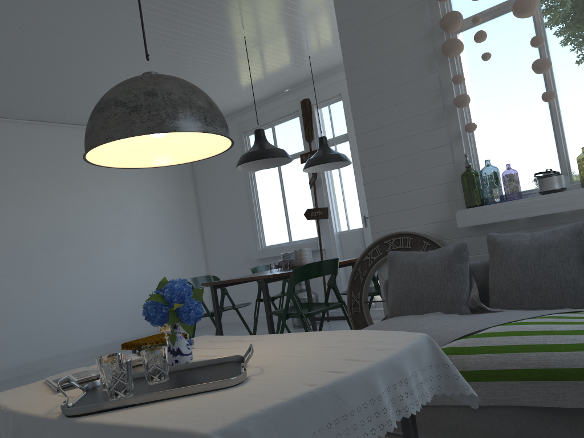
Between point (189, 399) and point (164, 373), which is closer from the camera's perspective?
point (189, 399)

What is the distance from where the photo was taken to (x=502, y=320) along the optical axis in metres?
2.80

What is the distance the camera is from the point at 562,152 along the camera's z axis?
3514mm

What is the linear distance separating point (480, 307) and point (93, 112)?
8.58 feet

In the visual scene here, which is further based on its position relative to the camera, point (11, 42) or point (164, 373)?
point (11, 42)

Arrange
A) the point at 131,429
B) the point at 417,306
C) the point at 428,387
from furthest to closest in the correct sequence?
1. the point at 417,306
2. the point at 428,387
3. the point at 131,429

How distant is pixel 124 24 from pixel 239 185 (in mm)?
4097

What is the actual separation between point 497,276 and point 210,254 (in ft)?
22.9

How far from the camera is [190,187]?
31.8ft

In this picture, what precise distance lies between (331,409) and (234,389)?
11.9 inches

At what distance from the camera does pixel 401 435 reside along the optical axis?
278cm

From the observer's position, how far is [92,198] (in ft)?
26.8

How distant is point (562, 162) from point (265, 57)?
165 inches

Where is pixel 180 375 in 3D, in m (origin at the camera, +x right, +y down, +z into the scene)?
(-0.41, 0.54, 1.84)

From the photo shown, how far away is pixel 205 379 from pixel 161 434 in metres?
0.45

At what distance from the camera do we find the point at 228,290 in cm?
934

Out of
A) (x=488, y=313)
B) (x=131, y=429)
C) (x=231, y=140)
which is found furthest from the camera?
(x=488, y=313)

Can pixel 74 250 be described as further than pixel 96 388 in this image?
Yes

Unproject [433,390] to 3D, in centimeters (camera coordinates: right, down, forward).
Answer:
(54, 62, 194)

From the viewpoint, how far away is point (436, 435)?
103 inches

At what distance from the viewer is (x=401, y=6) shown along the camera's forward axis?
4179 mm

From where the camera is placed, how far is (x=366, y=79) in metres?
4.44

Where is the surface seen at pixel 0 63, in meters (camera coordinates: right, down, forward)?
(-3.23, -1.83, 5.60)
